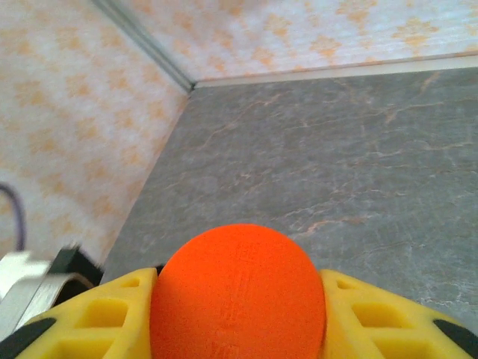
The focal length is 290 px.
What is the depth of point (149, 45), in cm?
72.5
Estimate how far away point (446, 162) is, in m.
0.363
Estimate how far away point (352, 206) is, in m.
0.405
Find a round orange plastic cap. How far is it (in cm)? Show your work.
Pixel: (237, 295)
Edges: (152, 291), (323, 291)
Size in pixels = 323 - 152 = 171 px
Real size ≈ 4.4 cm
Distance = focal length * real size / size in pixels = 290 * 4.4 / 171 = 7.5 cm
